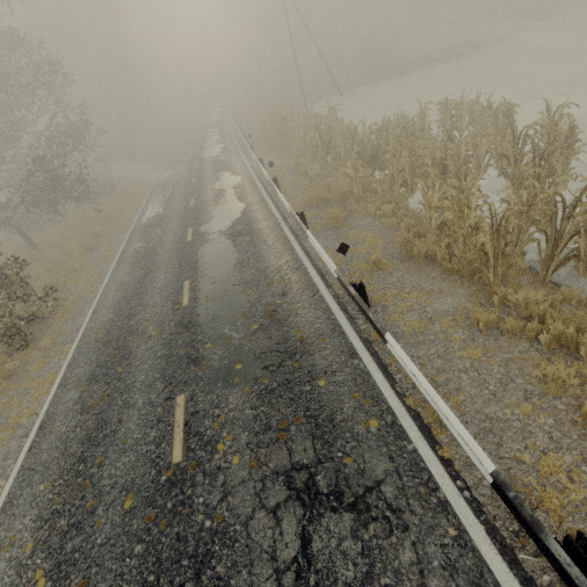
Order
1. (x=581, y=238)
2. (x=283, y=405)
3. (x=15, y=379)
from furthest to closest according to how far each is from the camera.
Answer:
(x=15, y=379)
(x=581, y=238)
(x=283, y=405)

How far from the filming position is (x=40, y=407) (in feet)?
29.1

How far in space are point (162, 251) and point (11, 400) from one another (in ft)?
23.7

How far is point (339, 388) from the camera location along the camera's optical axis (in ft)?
21.2

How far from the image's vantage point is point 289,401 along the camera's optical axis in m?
6.48

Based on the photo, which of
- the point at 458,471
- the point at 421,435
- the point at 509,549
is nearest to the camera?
the point at 509,549

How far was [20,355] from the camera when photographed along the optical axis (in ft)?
37.4

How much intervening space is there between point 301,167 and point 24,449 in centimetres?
1527

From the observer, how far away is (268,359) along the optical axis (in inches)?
296

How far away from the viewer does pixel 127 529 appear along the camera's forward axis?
5.35 metres

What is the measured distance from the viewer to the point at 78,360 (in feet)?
32.4

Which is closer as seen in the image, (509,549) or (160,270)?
(509,549)

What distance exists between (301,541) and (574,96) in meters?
20.8

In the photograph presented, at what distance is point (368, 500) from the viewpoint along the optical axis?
483 centimetres

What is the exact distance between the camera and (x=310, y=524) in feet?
15.6

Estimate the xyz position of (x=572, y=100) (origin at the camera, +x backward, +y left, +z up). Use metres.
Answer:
(-16.55, -11.94, 8.32)

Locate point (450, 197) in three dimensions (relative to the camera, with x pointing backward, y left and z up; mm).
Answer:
(-10214, -4202, 2585)

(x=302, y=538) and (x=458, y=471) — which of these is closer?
(x=302, y=538)

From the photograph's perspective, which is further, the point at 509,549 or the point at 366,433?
the point at 366,433

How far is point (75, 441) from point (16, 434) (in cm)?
240

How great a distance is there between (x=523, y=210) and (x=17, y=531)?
1110cm
